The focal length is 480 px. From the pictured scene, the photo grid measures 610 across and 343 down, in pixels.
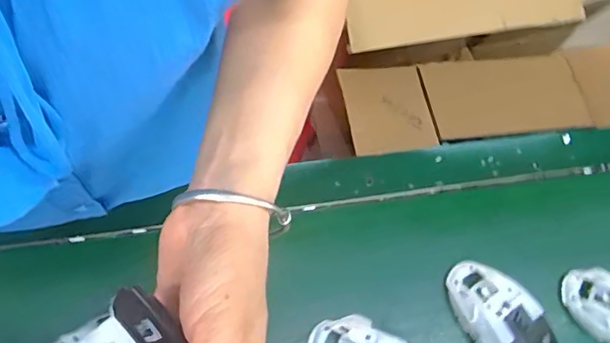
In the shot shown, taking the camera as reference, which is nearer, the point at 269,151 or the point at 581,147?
the point at 269,151

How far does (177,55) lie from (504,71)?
0.977 metres

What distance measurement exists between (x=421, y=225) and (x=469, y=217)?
0.187ft

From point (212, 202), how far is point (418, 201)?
14.29 inches

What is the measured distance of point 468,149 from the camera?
55.4 centimetres

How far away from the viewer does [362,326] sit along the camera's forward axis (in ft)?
1.453

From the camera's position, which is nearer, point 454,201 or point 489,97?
point 454,201

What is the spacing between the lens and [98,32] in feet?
0.603

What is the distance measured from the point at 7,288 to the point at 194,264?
405 mm

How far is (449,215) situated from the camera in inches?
21.33

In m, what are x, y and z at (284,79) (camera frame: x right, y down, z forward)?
(-0.012, -0.053, 0.270)

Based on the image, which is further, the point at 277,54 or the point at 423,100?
the point at 423,100

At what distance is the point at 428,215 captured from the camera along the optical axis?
541 mm

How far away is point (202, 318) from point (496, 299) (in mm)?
351

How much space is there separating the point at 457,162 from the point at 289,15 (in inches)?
12.88

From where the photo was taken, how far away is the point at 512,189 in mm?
554

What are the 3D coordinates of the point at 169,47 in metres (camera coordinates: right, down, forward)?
(-0.061, -0.056, 0.211)

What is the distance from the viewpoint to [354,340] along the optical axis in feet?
1.437

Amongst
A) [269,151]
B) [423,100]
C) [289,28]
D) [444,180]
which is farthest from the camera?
[423,100]

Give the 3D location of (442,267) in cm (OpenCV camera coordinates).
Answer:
(14.7, 10.2, 51.9)

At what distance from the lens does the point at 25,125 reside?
20.1cm

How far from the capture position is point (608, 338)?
1.554ft

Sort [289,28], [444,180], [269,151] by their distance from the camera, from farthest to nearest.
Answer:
[444,180] → [289,28] → [269,151]
